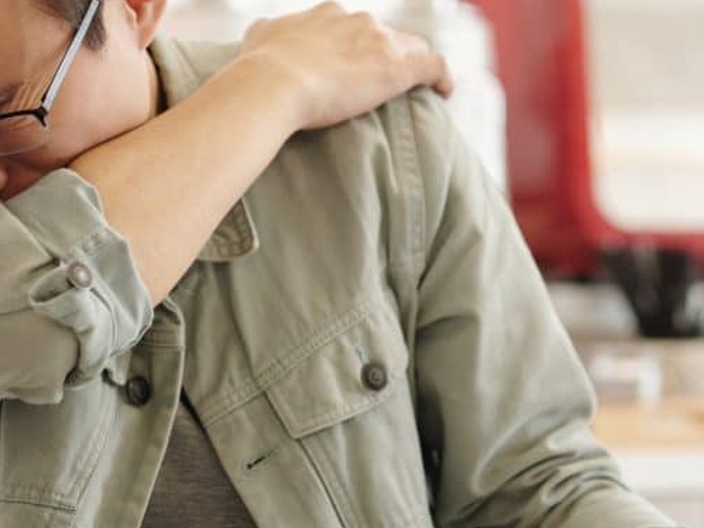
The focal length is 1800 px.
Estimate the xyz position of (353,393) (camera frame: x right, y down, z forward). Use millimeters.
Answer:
(1, 86, 1211)

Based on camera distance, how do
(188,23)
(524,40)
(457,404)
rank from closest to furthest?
(457,404) < (188,23) < (524,40)

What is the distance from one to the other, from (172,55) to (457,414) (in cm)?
33

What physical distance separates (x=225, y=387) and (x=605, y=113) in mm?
1967

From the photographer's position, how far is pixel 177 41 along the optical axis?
132 cm

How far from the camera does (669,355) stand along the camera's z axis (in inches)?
113

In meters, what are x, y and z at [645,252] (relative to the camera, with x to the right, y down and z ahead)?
(0.49, -0.02, 3.01)

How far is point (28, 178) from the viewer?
3.76ft

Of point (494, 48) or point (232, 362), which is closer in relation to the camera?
point (232, 362)

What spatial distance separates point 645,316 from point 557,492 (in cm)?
182

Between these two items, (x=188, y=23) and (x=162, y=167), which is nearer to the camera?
(x=162, y=167)

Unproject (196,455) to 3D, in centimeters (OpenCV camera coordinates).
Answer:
(-10, 13, 120)

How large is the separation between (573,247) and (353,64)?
1902 mm

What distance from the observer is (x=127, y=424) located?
1.17m

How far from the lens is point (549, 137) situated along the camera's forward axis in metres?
3.11

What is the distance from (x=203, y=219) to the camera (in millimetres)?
1107

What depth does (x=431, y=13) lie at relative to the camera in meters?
2.58

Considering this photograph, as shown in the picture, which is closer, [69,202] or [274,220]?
[69,202]

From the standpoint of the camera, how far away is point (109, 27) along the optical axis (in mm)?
1141

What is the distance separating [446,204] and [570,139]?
1825mm

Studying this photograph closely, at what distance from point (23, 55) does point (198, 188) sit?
0.43ft

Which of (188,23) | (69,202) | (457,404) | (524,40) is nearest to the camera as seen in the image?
(69,202)

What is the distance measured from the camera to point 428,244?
1253mm
